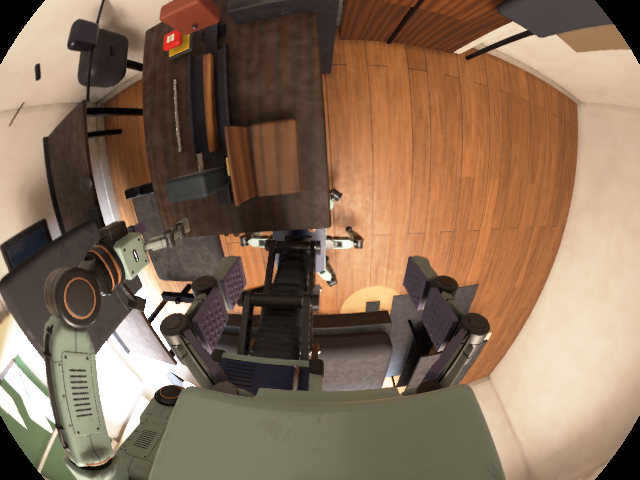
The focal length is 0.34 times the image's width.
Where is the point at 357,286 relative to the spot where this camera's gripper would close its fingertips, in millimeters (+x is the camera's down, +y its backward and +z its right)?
(364, -1632, 306)

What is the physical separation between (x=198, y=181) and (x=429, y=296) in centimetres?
50.6

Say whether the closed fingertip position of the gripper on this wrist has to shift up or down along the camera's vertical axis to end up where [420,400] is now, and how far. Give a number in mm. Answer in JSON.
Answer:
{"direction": "down", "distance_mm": 18}

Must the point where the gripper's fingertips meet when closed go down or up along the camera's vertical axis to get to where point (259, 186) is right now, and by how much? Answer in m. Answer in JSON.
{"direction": "up", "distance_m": 0.177}

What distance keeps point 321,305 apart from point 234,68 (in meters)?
1.775

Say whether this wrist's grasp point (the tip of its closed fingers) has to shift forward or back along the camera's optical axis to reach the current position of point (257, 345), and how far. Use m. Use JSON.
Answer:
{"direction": "forward", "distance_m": 0.437}

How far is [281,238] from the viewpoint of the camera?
1276mm

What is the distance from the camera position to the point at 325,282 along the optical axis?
175.7cm

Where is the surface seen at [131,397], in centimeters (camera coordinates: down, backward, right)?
(159.6, -121.4, -191.0)

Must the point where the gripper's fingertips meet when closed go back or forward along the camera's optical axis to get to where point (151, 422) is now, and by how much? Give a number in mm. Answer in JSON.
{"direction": "forward", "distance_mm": 101}

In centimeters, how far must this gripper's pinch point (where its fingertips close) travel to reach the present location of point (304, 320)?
51.0

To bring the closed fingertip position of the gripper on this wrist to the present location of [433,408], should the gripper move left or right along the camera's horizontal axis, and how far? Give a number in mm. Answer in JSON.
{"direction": "right", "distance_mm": 23}

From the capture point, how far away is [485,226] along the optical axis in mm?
1522

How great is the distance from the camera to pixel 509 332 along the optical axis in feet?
7.142

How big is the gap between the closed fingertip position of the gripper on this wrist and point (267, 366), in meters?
0.431

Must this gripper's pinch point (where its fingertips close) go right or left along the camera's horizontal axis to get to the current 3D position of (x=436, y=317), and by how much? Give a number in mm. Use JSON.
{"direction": "right", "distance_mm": 53}

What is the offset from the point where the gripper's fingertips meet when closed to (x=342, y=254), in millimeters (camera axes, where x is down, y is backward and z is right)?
(89, -1508, 166)

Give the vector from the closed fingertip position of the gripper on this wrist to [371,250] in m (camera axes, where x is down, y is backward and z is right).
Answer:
(0.059, -1.491, 0.386)

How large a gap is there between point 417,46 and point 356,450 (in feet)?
5.868

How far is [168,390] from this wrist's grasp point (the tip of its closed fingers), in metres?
0.551
